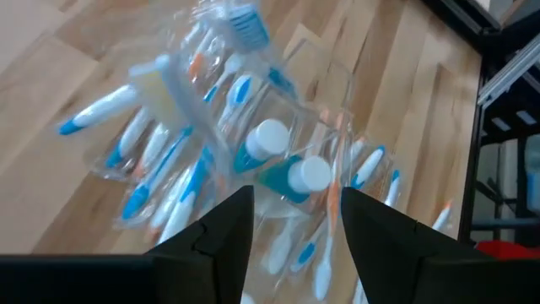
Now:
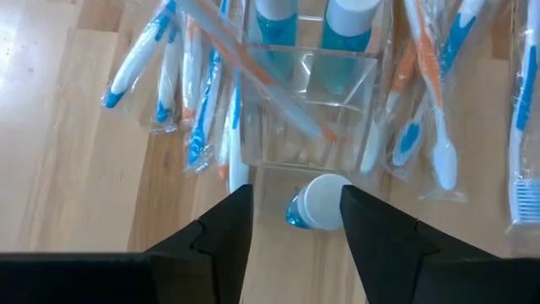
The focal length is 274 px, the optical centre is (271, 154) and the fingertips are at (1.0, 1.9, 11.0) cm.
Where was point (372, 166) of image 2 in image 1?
[278, 269]
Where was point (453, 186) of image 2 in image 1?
[322, 298]
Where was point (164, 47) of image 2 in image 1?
[141, 107]
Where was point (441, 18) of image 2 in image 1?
[348, 171]
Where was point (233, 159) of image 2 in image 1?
[170, 227]
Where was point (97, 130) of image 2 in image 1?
[30, 146]
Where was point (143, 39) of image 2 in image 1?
[124, 90]
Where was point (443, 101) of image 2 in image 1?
[334, 232]
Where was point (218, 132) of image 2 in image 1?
[160, 198]
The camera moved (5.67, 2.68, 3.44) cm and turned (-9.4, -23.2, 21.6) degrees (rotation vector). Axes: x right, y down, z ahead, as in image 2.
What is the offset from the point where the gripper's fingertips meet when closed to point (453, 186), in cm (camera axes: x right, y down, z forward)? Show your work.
Same point in image 1: (322, 298)
Lens distortion: small
With the camera's turn undone = (322, 298) rotated by (9.4, 23.2, -21.6) degrees = (496, 214)
Parallax in x = 496 - 453 = 43 px
Pixels from centre = 496 - 271 = 225 px
Depth = (focal length · move right - pixels from centre · move ahead) / parallax = (274 · 5.67 - 225 · 3.44) / 43 = (1553.58 - 774) / 43 = 779.58 / 43 = 18.1 cm
Right of the camera = (x - centre x) · depth / focal length = (453 - 271) · 18.1 / 274 = 12.0 cm
Down from the camera = (y - centre y) · depth / focal length = (186 - 154) · 18.1 / 274 = 2.1 cm
From the fingertips = (right, down, depth) - fingertips = (12.0, 2.1, 18.1) - (1.0, 1.9, 11.0) = (11.0, 0.2, 7.1) cm
Between the fingers? no
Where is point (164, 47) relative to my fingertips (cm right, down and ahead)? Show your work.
Same point in image 1: (141, 107)
Lens distortion: small
With the camera's turn undone = (141, 107) rotated by (9.4, 23.2, -21.6) degrees = (241, 95)
Parallax in x = 241 - 164 = 77 px
Pixels from centre = 241 - 271 = -30 px
Depth = (focal length · move right - pixels from centre · move ahead) / parallax = (274 · 5.67 - (-30) · 3.44) / 77 = (1553.58 - (-103.2)) / 77 = 1656.78 / 77 = 21.5 cm
Right of the camera = (x - centre x) · depth / focal length = (164 - 271) · 21.5 / 274 = -8.4 cm
Down from the camera = (y - centre y) · depth / focal length = (47 - 154) · 21.5 / 274 = -8.4 cm
From the fingertips = (right, down, depth) - fingertips = (-8.4, -8.4, 21.5) - (1.0, 1.9, 11.0) = (-9.4, -10.3, 10.5) cm
Between the fingers? no
